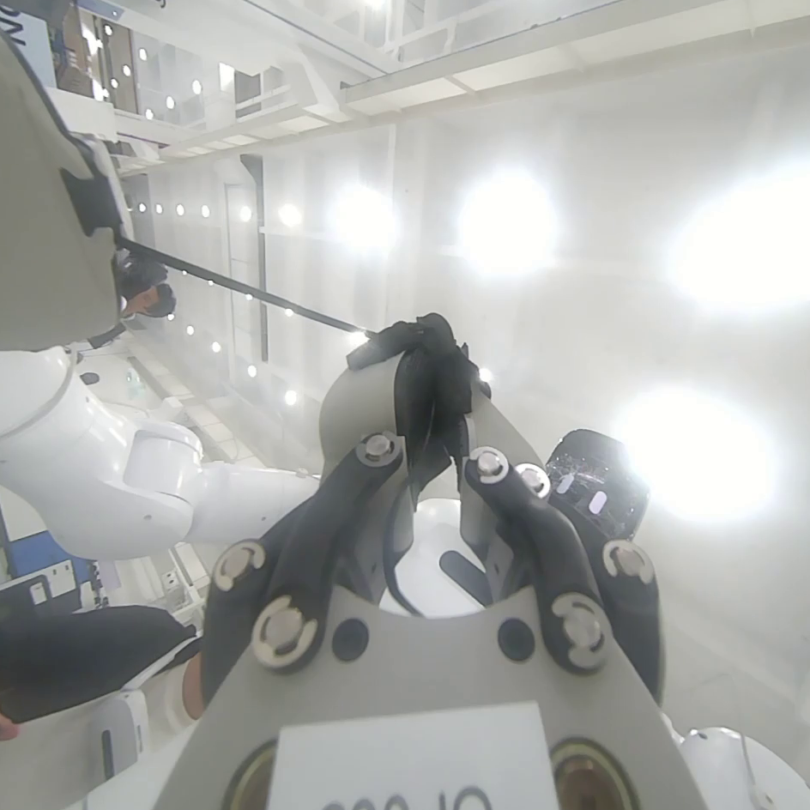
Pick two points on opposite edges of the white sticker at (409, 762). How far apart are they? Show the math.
True span ≈ 3.4 cm
Endpoints: (275, 762), (549, 762)
Apparent span = 549 - 275 = 274 px
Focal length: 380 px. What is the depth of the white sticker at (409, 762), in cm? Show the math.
Distance = focal length * true span / apparent span = 380 * 3.4 / 274 = 4.7 cm
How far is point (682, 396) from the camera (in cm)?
377.0
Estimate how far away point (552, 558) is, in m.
0.069
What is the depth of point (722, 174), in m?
3.206
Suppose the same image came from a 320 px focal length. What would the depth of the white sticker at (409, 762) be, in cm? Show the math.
Distance = focal length * true span / apparent span = 320 * 3.4 / 274 = 4.0 cm
